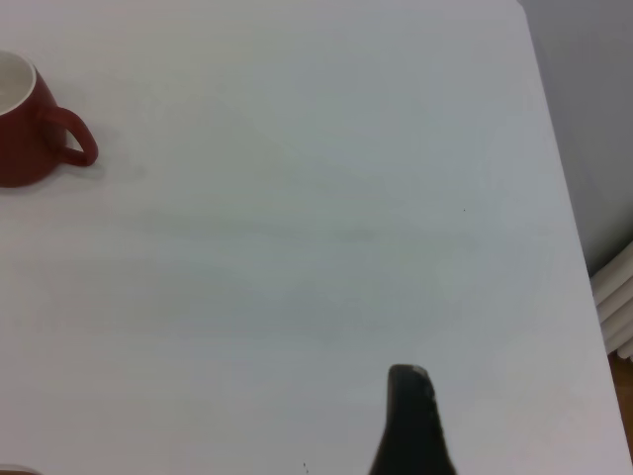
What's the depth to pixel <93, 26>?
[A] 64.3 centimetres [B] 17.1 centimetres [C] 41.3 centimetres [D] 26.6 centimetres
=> [A] 64.3 centimetres
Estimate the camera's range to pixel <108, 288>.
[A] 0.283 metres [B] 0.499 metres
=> [B] 0.499 metres
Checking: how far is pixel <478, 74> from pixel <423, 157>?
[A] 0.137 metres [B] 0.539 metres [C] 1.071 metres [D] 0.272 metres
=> [A] 0.137 metres
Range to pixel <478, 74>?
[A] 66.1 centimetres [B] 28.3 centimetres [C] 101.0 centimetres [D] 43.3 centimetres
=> [A] 66.1 centimetres
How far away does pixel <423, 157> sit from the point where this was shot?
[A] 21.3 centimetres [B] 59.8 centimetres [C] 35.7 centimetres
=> [B] 59.8 centimetres
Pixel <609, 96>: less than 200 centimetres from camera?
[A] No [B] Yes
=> [B] Yes
